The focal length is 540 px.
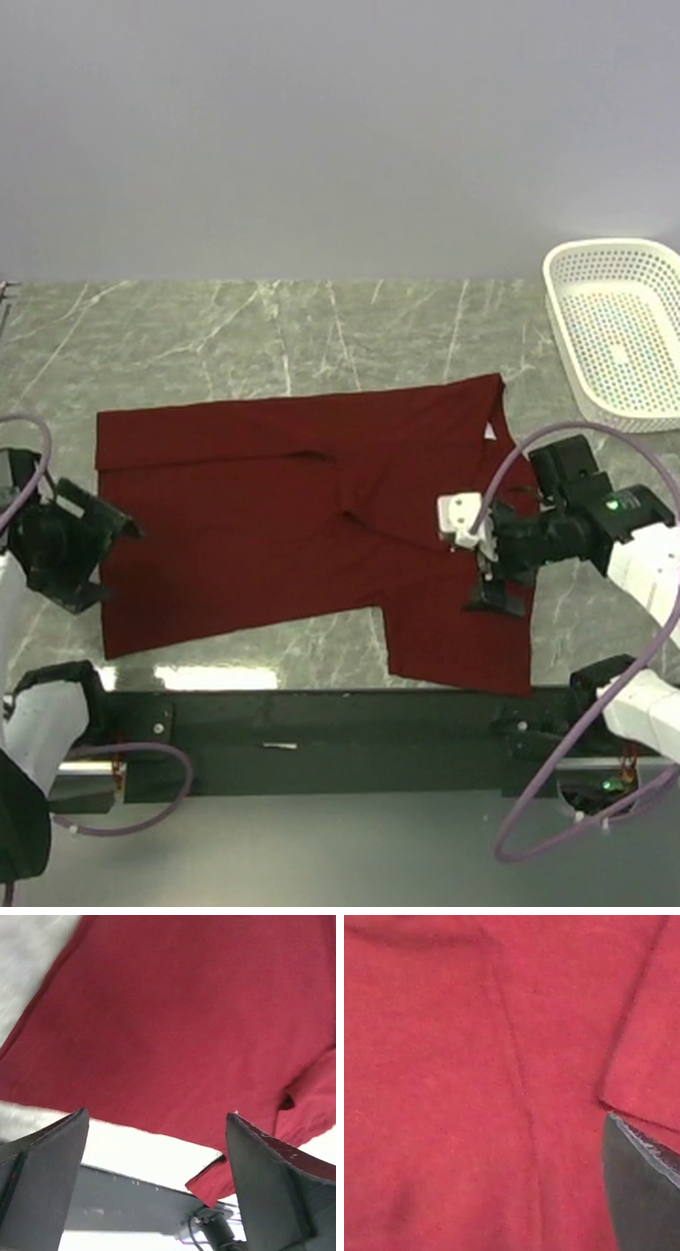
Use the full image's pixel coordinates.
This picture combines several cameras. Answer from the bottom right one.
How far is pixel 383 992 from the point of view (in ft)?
0.77

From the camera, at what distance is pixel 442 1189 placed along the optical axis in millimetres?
246

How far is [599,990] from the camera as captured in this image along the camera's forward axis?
0.816 ft

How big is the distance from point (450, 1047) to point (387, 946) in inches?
2.06

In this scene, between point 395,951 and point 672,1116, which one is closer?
point 395,951

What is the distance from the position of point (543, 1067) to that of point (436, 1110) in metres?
0.05

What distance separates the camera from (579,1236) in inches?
10.07

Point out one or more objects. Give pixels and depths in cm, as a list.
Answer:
- t-shirt (407, 1013): 23.7 cm

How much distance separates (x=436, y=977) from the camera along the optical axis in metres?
0.24

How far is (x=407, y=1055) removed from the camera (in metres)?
0.24

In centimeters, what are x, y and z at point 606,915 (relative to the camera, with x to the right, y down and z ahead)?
(4.3, -7.6, 24.7)

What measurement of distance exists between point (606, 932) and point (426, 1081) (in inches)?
4.19

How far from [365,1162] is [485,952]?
10.9cm

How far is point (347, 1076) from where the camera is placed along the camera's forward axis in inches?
9.29

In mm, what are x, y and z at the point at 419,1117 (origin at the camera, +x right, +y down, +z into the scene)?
(-42, 15, 242)

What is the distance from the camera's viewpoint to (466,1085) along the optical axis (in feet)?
0.80
